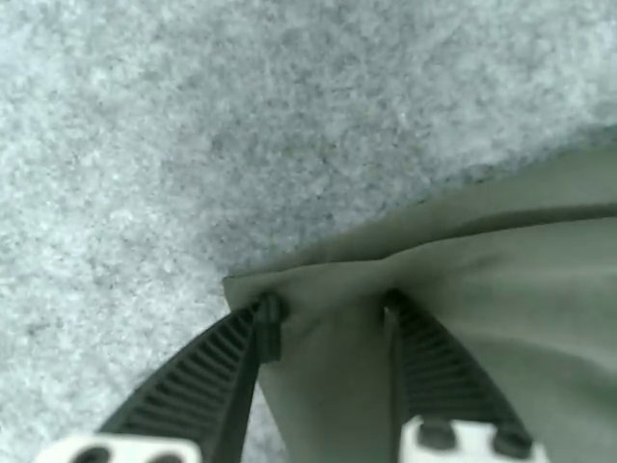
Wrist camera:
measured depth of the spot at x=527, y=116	11.4 centimetres
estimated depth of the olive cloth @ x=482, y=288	11.9 centimetres
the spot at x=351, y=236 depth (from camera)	12.1 centimetres
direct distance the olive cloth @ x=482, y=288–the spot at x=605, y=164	4.4 centimetres
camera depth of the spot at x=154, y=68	11.1 centimetres
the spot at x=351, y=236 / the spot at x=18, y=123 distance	9.3 centimetres
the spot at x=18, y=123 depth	11.5 centimetres
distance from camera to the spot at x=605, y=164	11.1 centimetres
